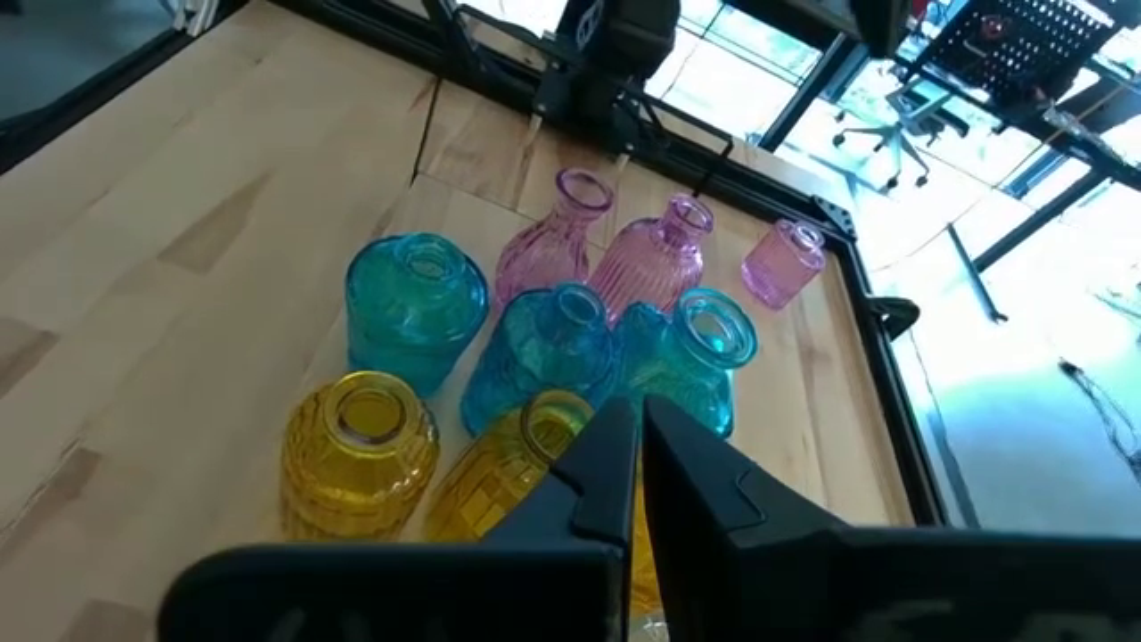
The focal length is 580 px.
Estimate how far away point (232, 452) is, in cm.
31.9
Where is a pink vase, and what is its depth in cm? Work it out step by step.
Position in the image: (544, 261)
Opposite edges: (527, 228), (586, 270)
Size in pixels = sqrt((586 - 527)^2 + (270 - 228)^2) = 72 px
Actual size: about 4.6 cm
Distance = focal length * actual size / size in pixels = 580 * 4.6 / 72 = 37.1 cm
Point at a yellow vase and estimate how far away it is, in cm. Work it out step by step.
Position in the image: (362, 437)
Opposite edges: (282, 456), (437, 456)
Size in pixels = 437 - 282 = 155 px
Actual size: about 5.8 cm
Distance = focal length * actual size / size in pixels = 580 * 5.8 / 155 = 21.7 cm
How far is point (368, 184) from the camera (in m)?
0.490
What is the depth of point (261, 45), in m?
0.547
